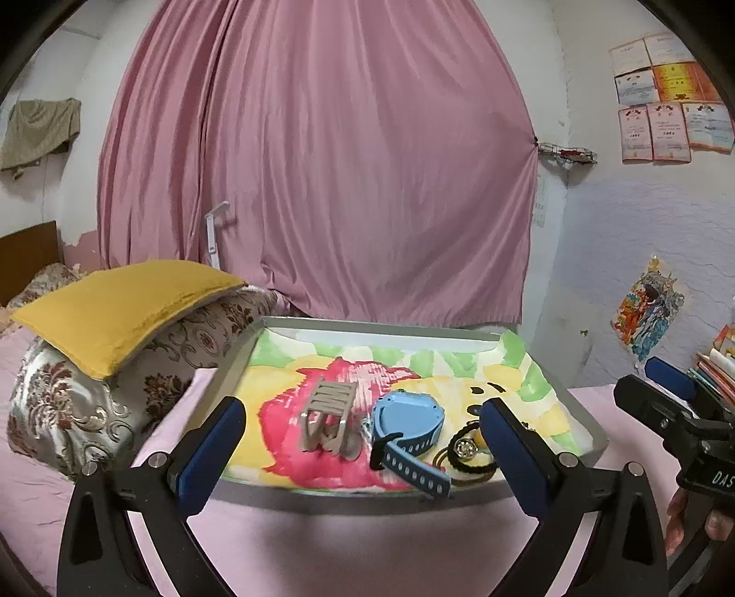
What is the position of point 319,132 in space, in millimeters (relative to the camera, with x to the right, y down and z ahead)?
(-195, -822, 1031)

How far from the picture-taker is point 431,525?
0.484 ft

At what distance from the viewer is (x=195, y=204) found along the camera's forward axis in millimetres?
1084

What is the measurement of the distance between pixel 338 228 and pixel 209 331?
787 mm

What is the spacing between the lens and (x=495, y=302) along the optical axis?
1.330 meters

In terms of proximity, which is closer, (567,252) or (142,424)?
(142,424)

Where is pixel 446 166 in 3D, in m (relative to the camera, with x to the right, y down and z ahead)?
(0.361, -0.669, 1.067)

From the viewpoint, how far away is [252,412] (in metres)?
0.231

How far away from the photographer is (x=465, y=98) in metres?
0.924

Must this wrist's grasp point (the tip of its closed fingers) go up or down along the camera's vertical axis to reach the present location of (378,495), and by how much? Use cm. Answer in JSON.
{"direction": "down", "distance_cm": 6.3}

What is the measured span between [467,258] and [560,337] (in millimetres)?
649

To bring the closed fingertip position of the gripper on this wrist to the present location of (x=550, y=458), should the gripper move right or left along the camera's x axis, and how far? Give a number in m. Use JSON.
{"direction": "right", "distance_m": 0.057}

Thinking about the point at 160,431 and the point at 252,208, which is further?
the point at 252,208

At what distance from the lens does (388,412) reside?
20.8 centimetres

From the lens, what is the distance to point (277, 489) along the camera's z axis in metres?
0.131

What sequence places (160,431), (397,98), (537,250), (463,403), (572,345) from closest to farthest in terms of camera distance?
(160,431), (463,403), (397,98), (572,345), (537,250)

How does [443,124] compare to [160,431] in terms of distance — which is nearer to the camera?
[160,431]

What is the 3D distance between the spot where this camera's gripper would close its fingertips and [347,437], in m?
0.092

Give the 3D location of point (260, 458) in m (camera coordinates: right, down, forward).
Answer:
(-0.075, 0.101, 0.179)

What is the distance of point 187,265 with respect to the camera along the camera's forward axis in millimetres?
682

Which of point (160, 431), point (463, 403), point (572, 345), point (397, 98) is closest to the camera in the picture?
point (160, 431)

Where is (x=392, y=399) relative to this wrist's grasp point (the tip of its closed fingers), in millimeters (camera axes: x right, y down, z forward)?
(22, 26, 80)

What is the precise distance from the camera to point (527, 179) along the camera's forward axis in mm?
1086

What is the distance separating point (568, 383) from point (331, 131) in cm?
161.0

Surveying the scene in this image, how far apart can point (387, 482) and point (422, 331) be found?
0.786ft

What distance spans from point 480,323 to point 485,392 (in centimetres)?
117.9

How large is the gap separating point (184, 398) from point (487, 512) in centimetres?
28.1
